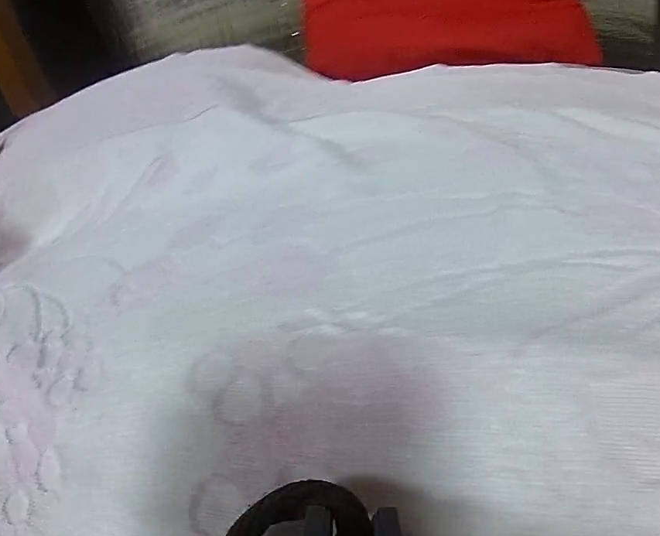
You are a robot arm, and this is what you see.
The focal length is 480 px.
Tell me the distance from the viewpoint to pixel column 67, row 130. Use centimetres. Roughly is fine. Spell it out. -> Forty-seven centimetres.
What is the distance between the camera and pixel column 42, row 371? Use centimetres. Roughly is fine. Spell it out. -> Twenty-two centimetres.
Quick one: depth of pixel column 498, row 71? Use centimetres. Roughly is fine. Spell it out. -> Forty-two centimetres.
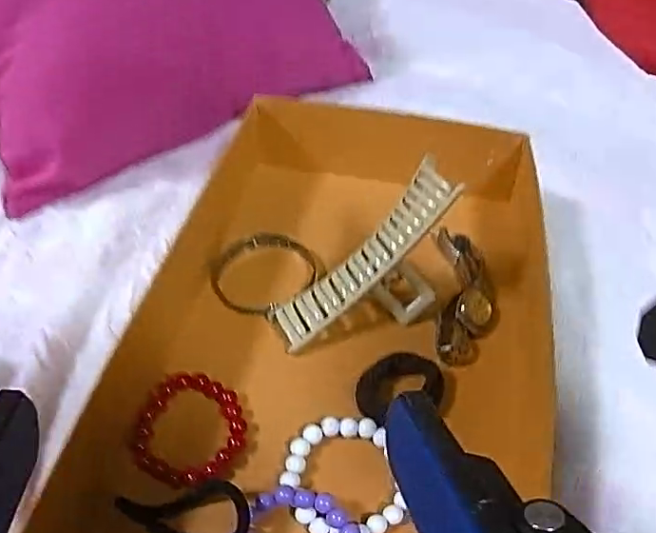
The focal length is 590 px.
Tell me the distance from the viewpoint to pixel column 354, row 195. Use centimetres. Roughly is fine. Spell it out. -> Forty-two centimetres.
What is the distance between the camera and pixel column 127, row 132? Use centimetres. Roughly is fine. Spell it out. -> Forty-one centimetres.
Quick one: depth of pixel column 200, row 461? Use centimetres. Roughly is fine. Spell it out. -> Twenty-seven centimetres.
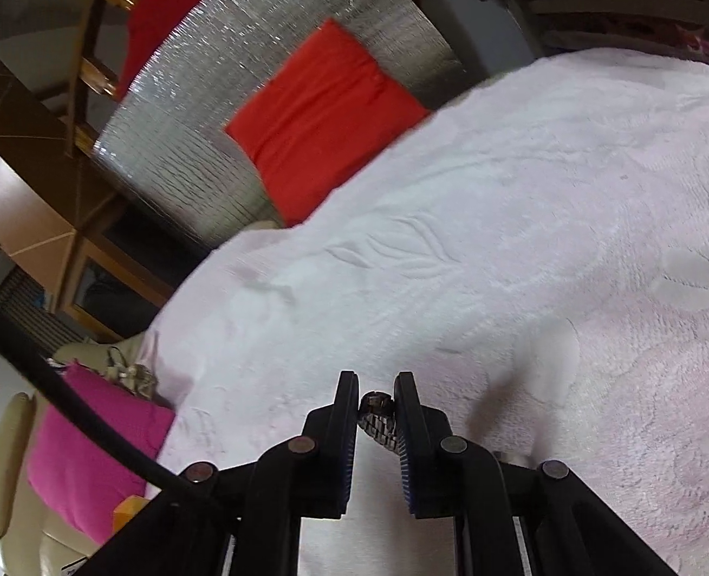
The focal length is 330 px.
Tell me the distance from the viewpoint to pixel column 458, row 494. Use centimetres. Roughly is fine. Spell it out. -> Six centimetres.
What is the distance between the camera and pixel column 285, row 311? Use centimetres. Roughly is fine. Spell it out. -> Forty-two centimetres.
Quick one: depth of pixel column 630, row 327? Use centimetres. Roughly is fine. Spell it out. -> Thirteen centimetres.
